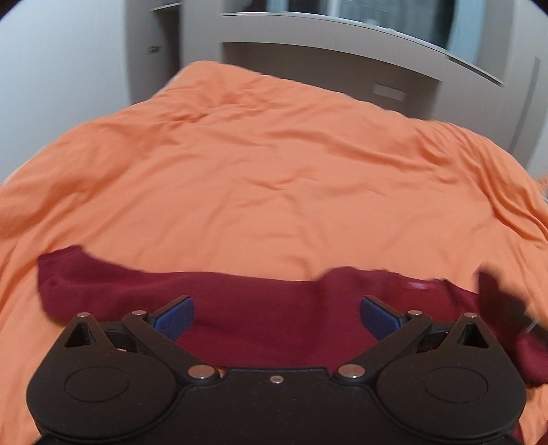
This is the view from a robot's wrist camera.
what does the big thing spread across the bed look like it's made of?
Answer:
it looks like soft woven fabric, maybe cotton.
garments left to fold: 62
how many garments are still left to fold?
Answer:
62 garments
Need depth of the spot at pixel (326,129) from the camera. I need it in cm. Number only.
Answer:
69.1
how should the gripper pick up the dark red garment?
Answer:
pinch a raised fold of the cloth and lift slowly so it doesn't slip or snag.
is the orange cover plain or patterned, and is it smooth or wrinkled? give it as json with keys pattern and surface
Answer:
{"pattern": "plain", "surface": "wrinkled"}
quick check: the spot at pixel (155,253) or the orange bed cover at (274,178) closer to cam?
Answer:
spot at pixel (155,253)
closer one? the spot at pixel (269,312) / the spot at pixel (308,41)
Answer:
spot at pixel (269,312)
